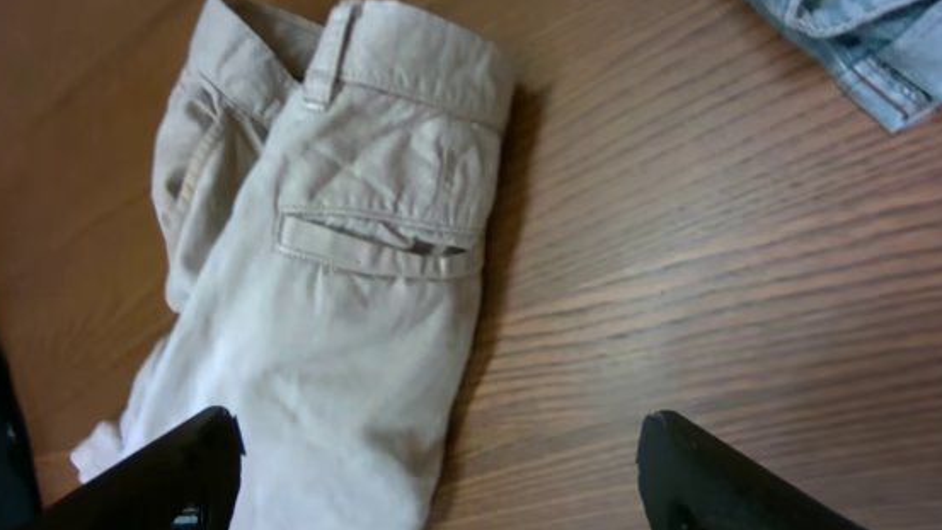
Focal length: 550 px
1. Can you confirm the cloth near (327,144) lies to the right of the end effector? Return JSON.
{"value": false}
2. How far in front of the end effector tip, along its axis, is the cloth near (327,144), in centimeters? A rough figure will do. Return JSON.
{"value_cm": 16}
